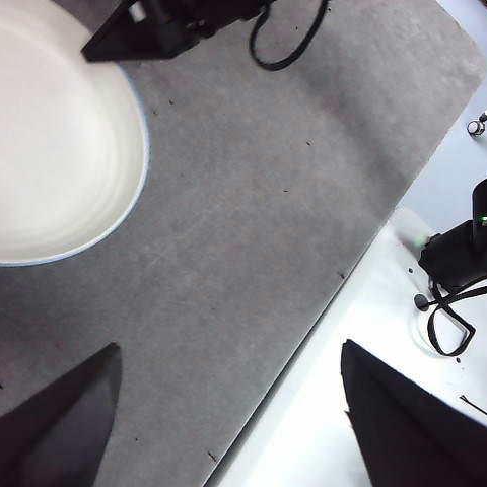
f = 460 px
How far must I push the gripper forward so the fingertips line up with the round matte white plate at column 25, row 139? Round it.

8in.

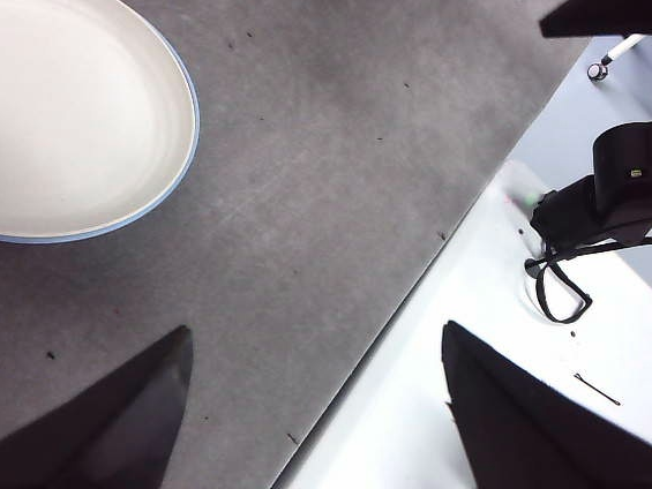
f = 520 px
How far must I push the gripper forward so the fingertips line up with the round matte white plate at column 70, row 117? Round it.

9in.

